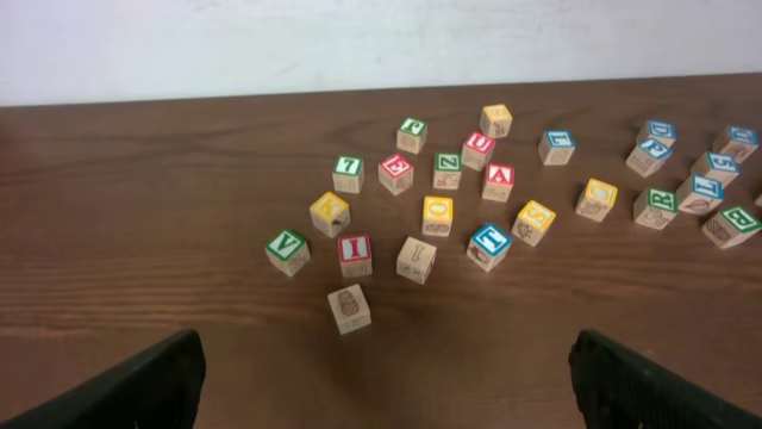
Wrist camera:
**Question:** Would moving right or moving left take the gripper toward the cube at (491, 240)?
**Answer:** right

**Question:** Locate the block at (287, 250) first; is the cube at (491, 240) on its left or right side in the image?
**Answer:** right

